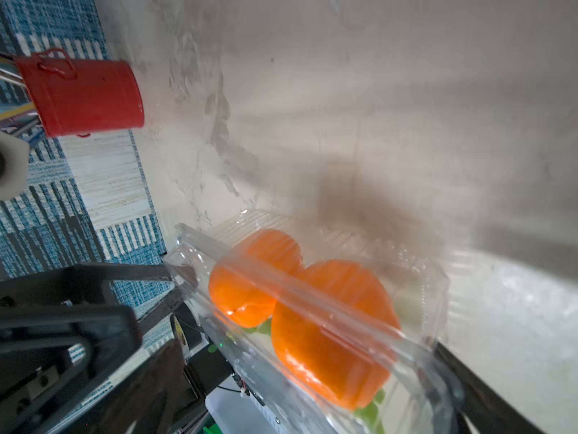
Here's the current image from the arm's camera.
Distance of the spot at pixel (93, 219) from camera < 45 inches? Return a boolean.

true

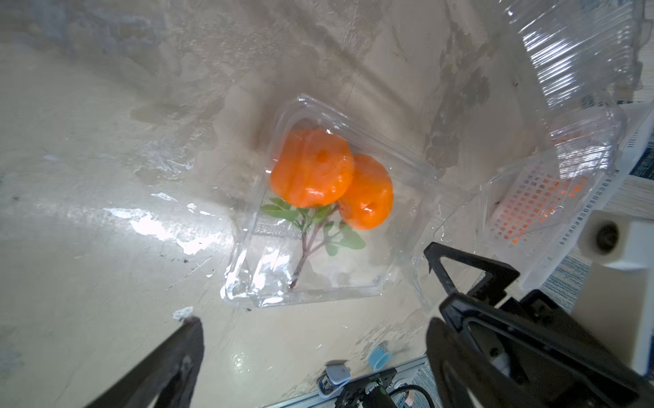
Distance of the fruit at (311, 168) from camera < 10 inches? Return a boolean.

true

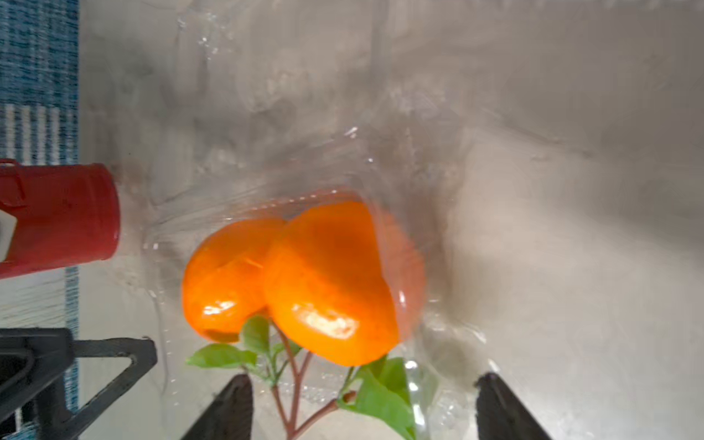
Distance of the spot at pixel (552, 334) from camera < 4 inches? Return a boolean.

false

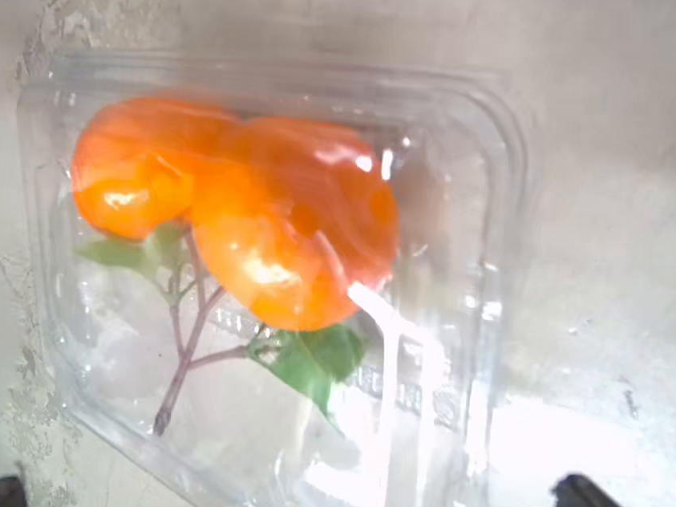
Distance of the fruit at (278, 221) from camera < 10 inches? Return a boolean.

true

